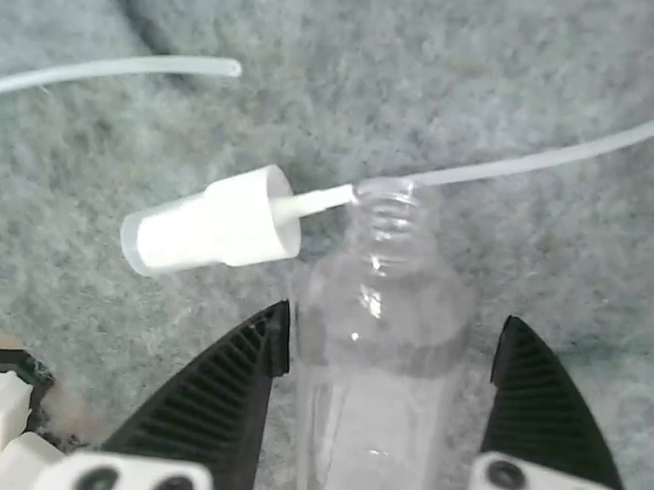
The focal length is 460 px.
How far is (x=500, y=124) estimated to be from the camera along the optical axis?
0.111 meters

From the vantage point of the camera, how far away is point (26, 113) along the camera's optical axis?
0.122 metres

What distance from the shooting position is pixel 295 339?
149mm

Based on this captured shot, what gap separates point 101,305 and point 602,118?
0.154 metres

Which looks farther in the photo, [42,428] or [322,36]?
[42,428]

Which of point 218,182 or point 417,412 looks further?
point 417,412

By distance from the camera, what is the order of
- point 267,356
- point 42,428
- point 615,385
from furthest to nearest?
point 42,428 → point 615,385 → point 267,356

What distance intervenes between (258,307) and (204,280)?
0.018m

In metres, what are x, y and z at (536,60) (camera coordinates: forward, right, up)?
(0.104, 0.045, 0.042)

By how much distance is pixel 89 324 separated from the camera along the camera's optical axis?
156mm

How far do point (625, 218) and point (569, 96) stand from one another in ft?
0.121

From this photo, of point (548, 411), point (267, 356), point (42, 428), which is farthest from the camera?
point (42, 428)

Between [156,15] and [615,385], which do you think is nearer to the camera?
[156,15]

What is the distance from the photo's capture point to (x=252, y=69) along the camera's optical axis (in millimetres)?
111

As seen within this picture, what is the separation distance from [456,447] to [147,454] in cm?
12.0

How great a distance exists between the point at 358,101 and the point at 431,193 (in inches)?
1.20

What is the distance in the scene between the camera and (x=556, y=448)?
81mm

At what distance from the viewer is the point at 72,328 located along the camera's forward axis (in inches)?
6.21

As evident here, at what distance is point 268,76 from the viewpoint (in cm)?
11.1

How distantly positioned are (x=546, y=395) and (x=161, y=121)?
0.111m

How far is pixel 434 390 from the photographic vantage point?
0.148 meters

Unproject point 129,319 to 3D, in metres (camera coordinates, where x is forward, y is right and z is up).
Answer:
(0.153, -0.069, -0.024)

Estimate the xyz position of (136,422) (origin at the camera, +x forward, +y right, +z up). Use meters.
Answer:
(0.087, -0.038, -0.033)
